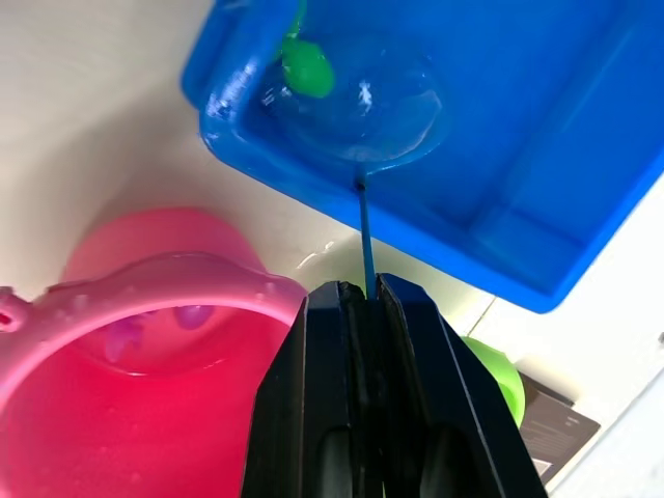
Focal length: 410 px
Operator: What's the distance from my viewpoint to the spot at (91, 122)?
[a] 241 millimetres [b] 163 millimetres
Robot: b
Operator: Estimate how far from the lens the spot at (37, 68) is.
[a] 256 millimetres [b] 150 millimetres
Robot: b
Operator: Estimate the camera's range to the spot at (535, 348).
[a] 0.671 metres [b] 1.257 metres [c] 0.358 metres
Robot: c
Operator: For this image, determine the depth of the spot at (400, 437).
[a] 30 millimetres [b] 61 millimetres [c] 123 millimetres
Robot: b
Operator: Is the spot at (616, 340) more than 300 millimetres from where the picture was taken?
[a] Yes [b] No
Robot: a
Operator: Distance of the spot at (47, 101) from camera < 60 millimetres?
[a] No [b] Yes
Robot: a
